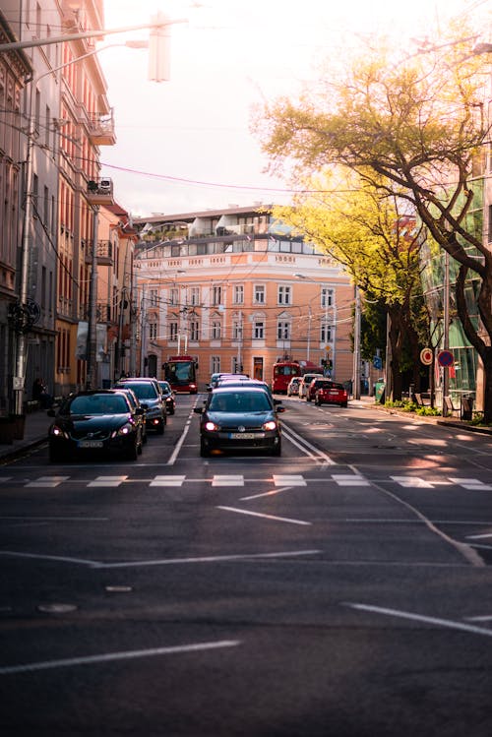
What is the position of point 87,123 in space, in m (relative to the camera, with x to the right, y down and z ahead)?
(-9.26, -14.28, 68.31)

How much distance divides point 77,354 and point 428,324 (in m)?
27.8

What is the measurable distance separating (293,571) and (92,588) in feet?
6.13

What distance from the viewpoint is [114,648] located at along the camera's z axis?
6.87 metres

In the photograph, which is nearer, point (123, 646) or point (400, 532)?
point (123, 646)

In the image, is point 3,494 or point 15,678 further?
point 3,494

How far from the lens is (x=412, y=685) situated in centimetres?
610

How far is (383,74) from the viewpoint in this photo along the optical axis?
3666 centimetres

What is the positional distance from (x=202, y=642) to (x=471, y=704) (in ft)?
6.20

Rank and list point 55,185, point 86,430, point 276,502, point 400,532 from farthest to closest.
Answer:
point 55,185, point 86,430, point 276,502, point 400,532

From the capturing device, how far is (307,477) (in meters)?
20.1

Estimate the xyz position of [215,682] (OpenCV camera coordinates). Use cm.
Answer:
(-16, 164, 612)

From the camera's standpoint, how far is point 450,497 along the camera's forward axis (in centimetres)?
1703

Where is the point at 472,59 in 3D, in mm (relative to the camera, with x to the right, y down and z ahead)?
(7092, -9661, 36656)

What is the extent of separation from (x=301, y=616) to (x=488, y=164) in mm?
47026

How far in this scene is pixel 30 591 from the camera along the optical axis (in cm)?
884

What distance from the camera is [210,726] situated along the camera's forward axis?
5.34 m

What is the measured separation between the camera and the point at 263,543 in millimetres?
11805

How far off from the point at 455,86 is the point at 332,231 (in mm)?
19385

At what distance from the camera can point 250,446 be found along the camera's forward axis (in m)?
25.2

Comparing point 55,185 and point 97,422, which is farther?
point 55,185

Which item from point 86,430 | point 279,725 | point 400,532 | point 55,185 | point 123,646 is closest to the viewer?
point 279,725

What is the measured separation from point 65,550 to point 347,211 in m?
47.0
